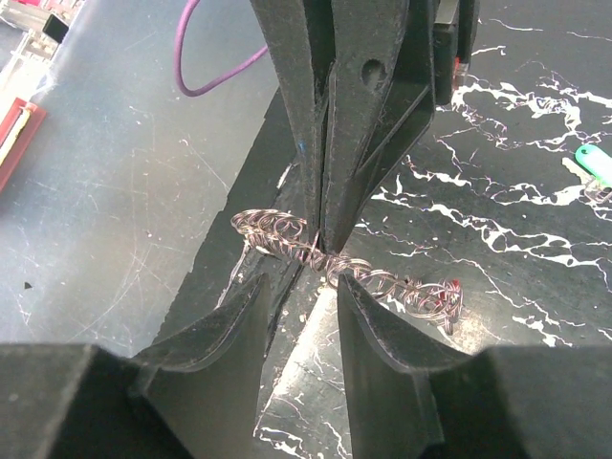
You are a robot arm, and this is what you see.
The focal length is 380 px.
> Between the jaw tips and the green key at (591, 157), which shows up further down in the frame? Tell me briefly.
In the frame, the jaw tips appear further down.
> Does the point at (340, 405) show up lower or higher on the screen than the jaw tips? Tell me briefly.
In the camera image, the point at (340, 405) appears lower than the jaw tips.
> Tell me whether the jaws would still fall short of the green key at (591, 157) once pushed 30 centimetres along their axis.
no
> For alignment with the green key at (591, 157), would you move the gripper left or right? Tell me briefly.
Easy: right.
